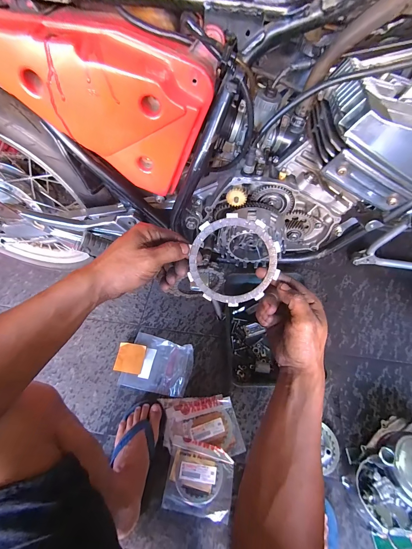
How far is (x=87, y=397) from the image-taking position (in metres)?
0.69

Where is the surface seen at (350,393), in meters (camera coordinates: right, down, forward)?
(0.387, 0.320, 0.676)

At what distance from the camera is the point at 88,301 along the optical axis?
0.921ft

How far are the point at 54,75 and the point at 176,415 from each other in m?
0.70

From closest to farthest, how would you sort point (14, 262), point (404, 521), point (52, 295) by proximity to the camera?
point (52, 295) → point (404, 521) → point (14, 262)

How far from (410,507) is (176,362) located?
0.58 m

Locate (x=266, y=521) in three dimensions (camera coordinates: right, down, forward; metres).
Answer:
(0.065, 0.266, 0.271)

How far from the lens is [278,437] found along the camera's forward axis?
12.04 inches

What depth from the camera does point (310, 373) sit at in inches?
12.04

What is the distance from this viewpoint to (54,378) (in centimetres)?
71.4

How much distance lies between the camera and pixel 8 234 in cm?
58.8

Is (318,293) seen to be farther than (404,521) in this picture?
Yes

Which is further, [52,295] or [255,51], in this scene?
[255,51]

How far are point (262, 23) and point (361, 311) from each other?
790mm

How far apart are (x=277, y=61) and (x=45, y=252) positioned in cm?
78.3

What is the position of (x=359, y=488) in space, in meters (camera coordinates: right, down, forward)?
(0.326, 0.454, 0.533)

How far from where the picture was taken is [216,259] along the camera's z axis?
57.0cm

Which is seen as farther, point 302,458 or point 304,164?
point 304,164

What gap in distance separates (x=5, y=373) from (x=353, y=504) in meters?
0.72

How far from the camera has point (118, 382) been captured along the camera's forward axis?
707 millimetres

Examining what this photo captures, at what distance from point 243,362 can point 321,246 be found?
0.39 m

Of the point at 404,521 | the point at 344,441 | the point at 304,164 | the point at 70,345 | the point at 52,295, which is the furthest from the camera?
the point at 70,345

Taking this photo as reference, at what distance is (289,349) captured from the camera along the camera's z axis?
310 mm
